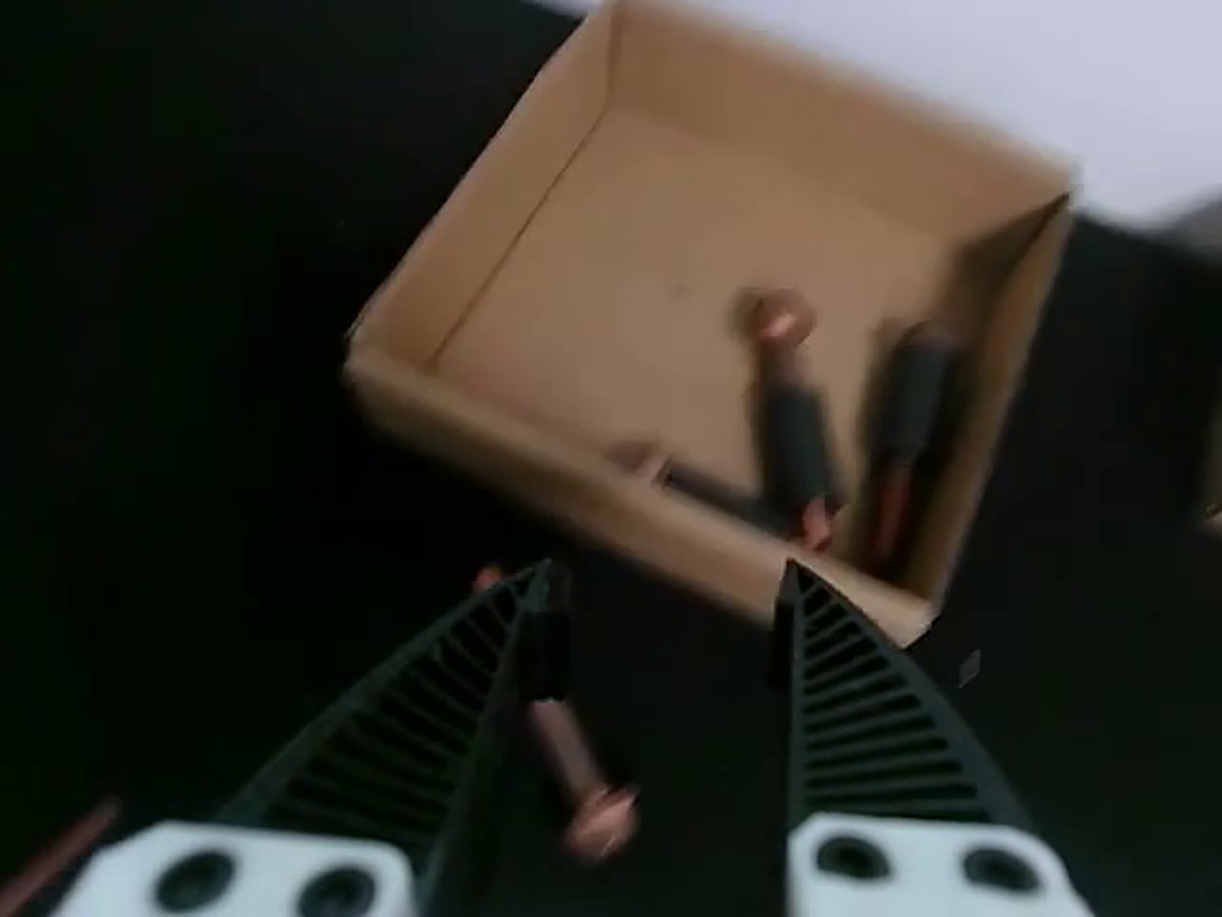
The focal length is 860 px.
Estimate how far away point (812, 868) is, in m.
0.074
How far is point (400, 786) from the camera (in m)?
0.085
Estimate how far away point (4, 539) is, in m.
0.230
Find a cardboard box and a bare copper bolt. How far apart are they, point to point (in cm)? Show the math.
Cardboard box: pixel (680, 163), depth ≈ 29.3 cm
Bare copper bolt: pixel (600, 830), depth ≈ 20.3 cm
Offset across the image ≈ 18.9 cm
Depth offset = 29.3 - 20.3 = 9.0 cm
Distance = √(offset across the image² + depth offset²) = √(18.9² + 9.0²) = 20.9 cm
